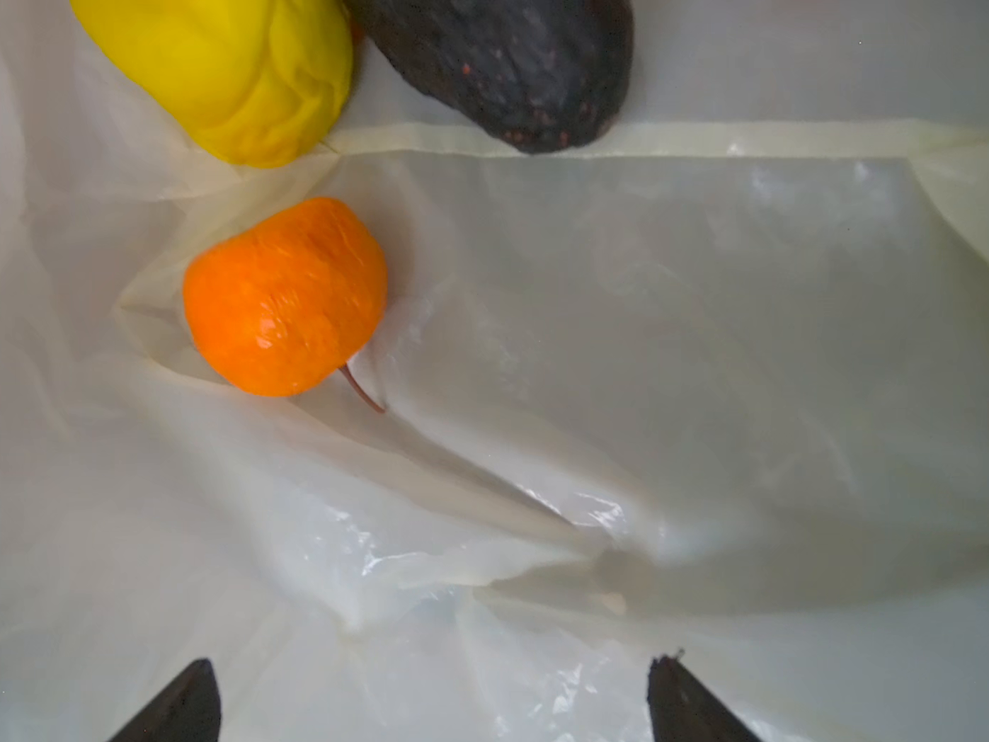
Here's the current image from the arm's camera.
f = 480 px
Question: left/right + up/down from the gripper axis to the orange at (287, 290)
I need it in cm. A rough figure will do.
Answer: The sideways and vertical offset from the gripper's axis to the orange at (287, 290) is 4 cm to the left and 6 cm up.

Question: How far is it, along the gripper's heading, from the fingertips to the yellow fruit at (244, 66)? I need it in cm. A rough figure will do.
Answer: 9 cm.

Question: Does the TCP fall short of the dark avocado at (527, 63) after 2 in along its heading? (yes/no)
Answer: Yes

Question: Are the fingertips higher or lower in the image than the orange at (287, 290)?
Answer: The fingertips are lower in the image.

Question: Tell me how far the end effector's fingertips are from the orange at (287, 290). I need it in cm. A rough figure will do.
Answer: My estimate: 10 cm.

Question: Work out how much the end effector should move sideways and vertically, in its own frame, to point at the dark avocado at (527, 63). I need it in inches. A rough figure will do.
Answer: Go 1 in to the right and 4 in up.

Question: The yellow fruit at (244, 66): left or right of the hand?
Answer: Left, that's it.

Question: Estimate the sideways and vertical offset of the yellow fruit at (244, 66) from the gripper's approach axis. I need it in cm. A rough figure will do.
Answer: The in-plane displacement from the gripper axis to the yellow fruit at (244, 66) amounts to 5 cm to the left and 11 cm up.

